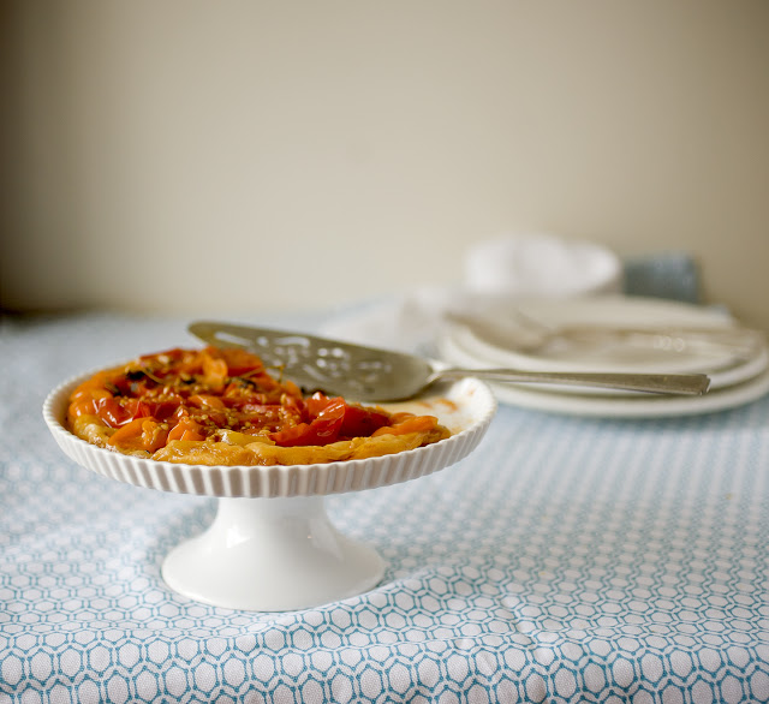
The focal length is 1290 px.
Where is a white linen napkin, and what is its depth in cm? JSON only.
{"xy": [483, 288], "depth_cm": 112.4}
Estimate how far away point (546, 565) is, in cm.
63.4
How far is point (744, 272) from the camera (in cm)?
126.0
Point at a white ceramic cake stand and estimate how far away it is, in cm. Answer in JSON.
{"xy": [281, 507], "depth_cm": 61.3}
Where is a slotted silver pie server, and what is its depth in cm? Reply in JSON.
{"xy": [400, 368], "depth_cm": 67.4}
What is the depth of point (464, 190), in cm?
121.8
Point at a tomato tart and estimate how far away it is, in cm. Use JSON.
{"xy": [230, 416], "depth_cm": 59.9}
